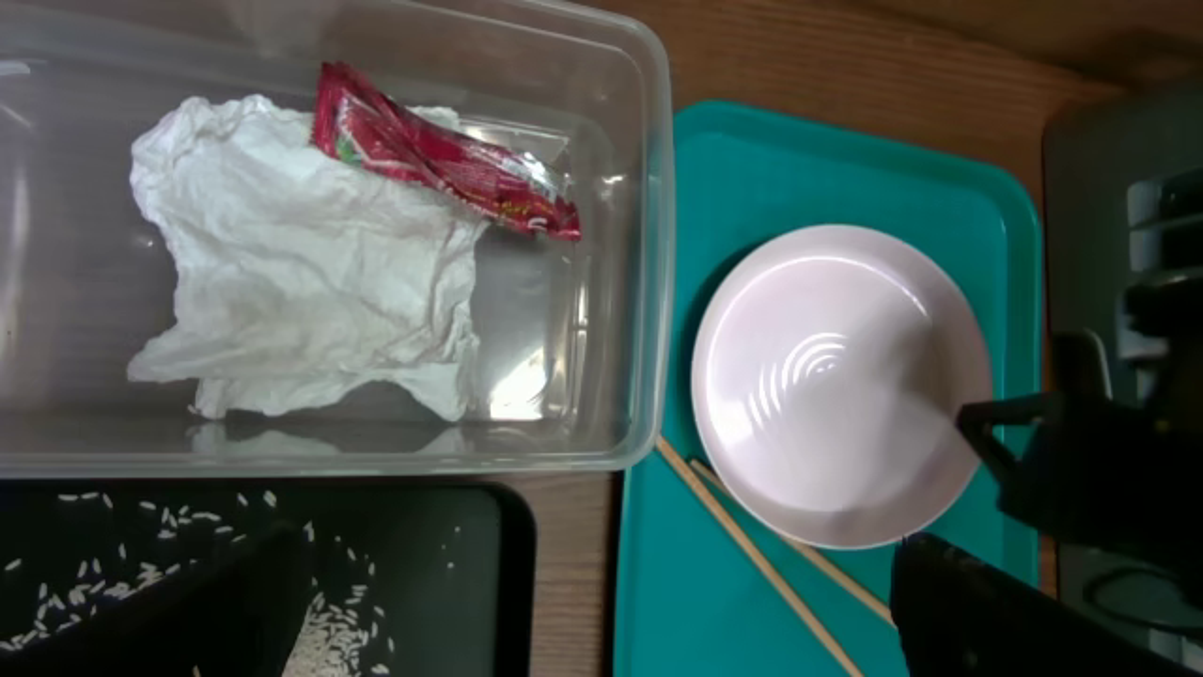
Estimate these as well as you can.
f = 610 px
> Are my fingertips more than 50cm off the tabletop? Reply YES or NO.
NO
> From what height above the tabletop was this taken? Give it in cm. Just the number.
32.9
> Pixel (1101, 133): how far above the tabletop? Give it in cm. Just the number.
3.9
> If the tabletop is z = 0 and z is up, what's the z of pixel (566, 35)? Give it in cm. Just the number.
9.5
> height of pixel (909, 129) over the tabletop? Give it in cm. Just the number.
0.0
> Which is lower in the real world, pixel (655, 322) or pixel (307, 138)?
pixel (307, 138)
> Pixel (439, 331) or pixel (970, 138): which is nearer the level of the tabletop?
pixel (970, 138)
